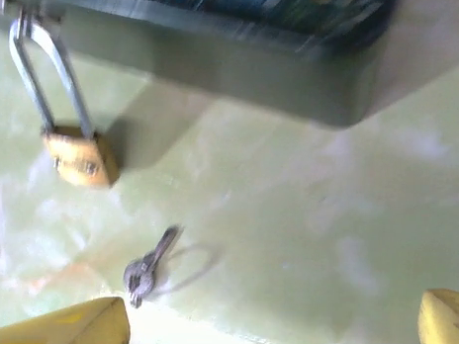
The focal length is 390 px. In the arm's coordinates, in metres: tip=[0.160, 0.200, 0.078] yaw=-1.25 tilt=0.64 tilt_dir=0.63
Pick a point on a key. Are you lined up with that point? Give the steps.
Key: pixel (138, 277)
Going straight down, the gripper lands at: (309, 276)
Error right in the image ≈ -0.077 m
Error up in the image ≈ -0.001 m
Image right, in the arm's axes = (cos(yaw), sin(yaw)) = (cos(-1.25), sin(-1.25)) = (0.315, -0.949)
Image up, in the arm's axes = (-sin(yaw), cos(yaw)) = (0.949, 0.315)
Move = error right · image right + error up · image up = -0.077 · (0.315, -0.949) + (-0.001) · (0.949, 0.315) = (-0.025, 0.073) m
Target = tip + move = (0.160, 0.200) + (-0.025, 0.073) = (0.135, 0.273) m
Length of the move = √((-0.025)² + 0.073²) = 0.077 m
Lined up (within 0.02 m)? 0.077 ≥ 0.02, so no
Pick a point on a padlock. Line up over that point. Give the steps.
Padlock: pixel (81, 153)
Going straight down, the gripper lands at: (309, 276)
Error right in the image ≈ -0.093 m
Error up in the image ≈ 0.053 m
Image right, in the arm's axes = (cos(yaw), sin(yaw)) = (cos(-1.25), sin(-1.25)) = (0.315, -0.949)
Image up, in the arm's axes = (-sin(yaw), cos(yaw)) = (0.949, 0.315)
Move = error right · image right + error up · image up = -0.093 · (0.315, -0.949) + 0.053 · (0.949, 0.315) = (0.021, 0.105) m
Target = tip + move = (0.160, 0.200) + (0.021, 0.105) = (0.181, 0.305) m
Length of the move = √(0.021² + 0.105²) = 0.107 m
Lined up before the move (within 0.02 m)? 0.107 ≥ 0.02, so no
